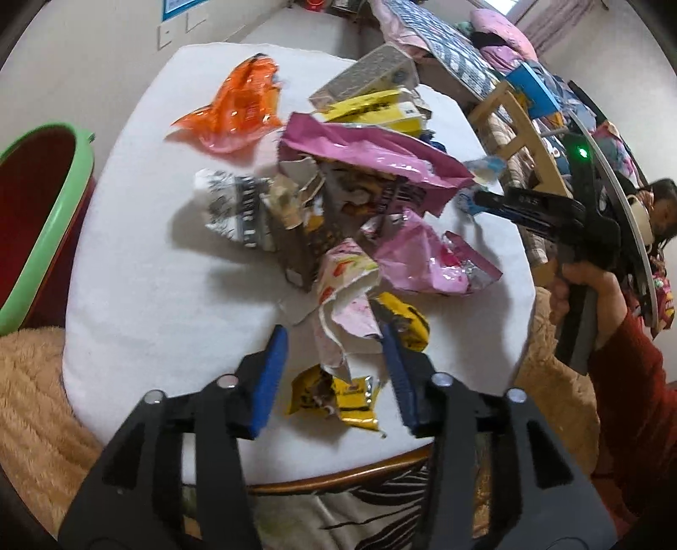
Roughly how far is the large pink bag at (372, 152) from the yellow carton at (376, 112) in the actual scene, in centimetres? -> ~6.7 cm.
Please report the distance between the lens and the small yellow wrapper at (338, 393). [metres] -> ~0.147 m.
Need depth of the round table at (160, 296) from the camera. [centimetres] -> ~15.5 cm.
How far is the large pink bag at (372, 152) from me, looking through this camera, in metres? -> ~0.172 m.
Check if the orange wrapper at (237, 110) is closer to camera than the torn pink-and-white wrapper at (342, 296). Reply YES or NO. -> NO.
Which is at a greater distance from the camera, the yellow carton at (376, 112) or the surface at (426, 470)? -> The yellow carton at (376, 112).
